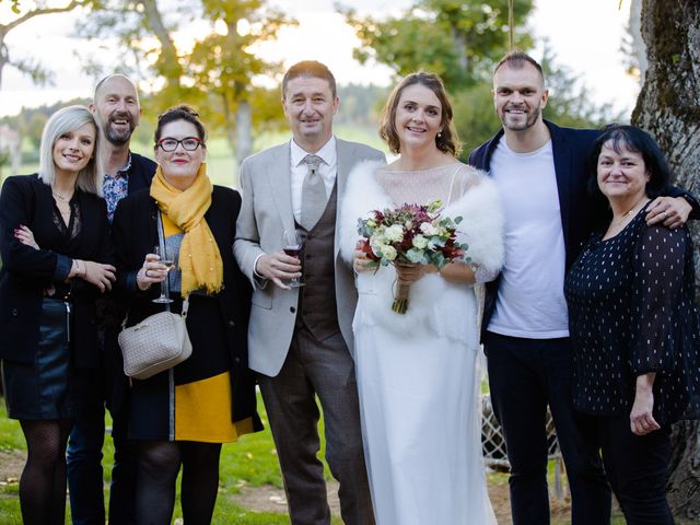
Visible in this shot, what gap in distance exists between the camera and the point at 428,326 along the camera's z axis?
4.35m

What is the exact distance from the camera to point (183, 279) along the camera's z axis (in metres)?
4.29

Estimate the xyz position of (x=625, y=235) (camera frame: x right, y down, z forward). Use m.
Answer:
(1.21, -0.12, 3.85)

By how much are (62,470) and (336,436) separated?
4.63 ft

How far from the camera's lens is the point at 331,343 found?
15.0 ft

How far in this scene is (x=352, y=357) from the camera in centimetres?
458

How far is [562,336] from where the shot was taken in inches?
165

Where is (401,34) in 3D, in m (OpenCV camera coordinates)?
(1.52, -6.65, 25.45)

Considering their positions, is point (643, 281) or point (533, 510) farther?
point (533, 510)

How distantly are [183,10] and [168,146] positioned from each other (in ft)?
50.6

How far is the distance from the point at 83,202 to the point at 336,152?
53.5 inches

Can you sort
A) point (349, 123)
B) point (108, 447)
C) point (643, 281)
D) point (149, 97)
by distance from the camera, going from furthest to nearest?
point (349, 123) → point (149, 97) → point (108, 447) → point (643, 281)

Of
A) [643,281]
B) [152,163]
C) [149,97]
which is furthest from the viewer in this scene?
[149,97]

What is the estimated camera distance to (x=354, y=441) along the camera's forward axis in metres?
4.61

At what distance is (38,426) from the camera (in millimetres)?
4336

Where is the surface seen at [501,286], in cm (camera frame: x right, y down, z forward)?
(76, 12, 436)

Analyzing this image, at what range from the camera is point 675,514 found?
525cm

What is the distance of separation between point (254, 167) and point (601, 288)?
194cm

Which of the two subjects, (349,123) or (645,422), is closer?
(645,422)

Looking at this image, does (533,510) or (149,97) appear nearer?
(533,510)

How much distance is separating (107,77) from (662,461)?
375cm

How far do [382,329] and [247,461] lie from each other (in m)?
4.08

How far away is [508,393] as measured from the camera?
14.2 feet
